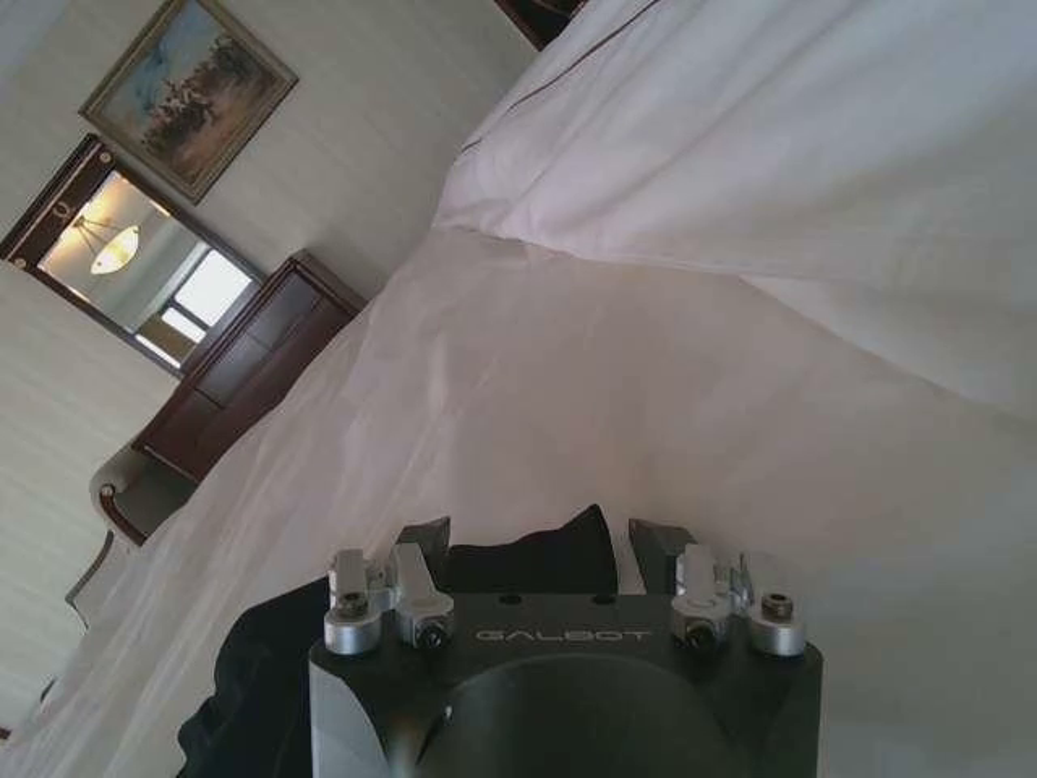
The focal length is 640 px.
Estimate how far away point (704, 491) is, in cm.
19.7
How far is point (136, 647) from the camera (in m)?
0.705
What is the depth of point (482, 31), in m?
3.095
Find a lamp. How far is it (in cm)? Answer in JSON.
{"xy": [117, 252], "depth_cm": 301.0}
